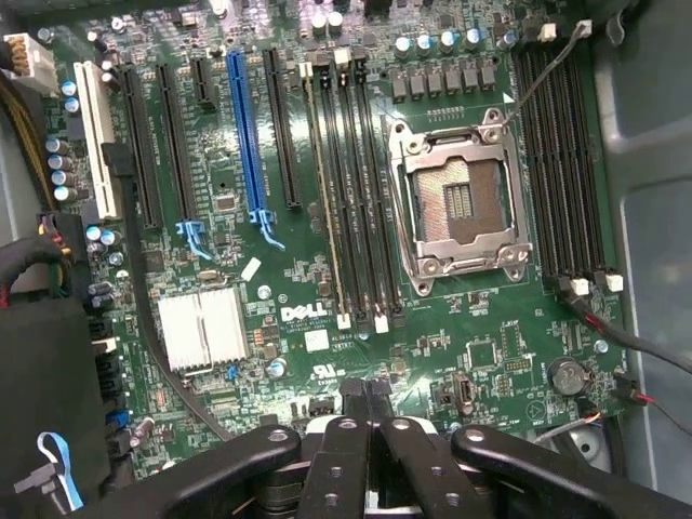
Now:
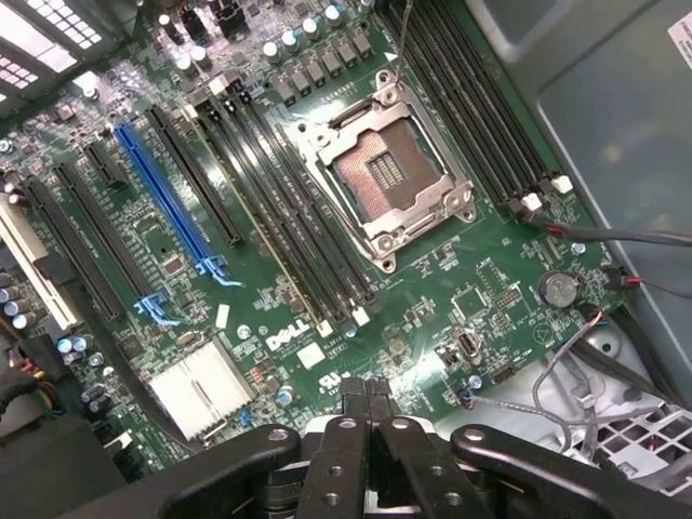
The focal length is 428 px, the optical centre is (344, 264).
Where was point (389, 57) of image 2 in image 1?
[506, 99]
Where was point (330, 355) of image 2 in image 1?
[334, 347]
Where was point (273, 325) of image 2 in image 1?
[293, 298]
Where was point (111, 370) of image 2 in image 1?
[126, 274]
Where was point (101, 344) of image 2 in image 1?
[128, 246]
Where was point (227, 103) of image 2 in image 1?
[342, 76]
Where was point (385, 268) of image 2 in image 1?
[419, 290]
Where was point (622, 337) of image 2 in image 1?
[602, 444]
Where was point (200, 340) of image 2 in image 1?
[221, 282]
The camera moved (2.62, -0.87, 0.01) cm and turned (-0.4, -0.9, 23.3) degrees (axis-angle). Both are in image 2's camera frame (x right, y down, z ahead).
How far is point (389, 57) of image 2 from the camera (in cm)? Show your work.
In image 1: (506, 99)
Lens distortion: small
Corrected for the turn = (506, 99) rotated by (0.4, 0.9, -23.3) degrees = (434, 42)
Parallax in x = 434 - 389 = 45 px
Pixels from centre = 434 - 344 = 90 px
Depth = (focal length * move right - pixels from centre * move ahead) / parallax = (428 * 2.62 - 90 * 0.01) / 45 = (1121.36 - 0.9) / 45 = 1120.46 / 45 = 24.9 cm
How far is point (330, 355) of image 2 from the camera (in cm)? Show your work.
In image 1: (334, 347)
Lens distortion: small
Corrected for the turn = (334, 347) rotated by (0.4, 0.9, -23.3) degrees = (374, 340)
Parallax in x = 374 - 330 = 44 px
Pixels from centre = 374 - 344 = 30 px
Depth = (focal length * move right - pixels from centre * move ahead) / parallax = (428 * 2.62 - 30 * 0.01) / 44 = (1121.36 - 0.3) / 44 = 1121.06 / 44 = 25.5 cm
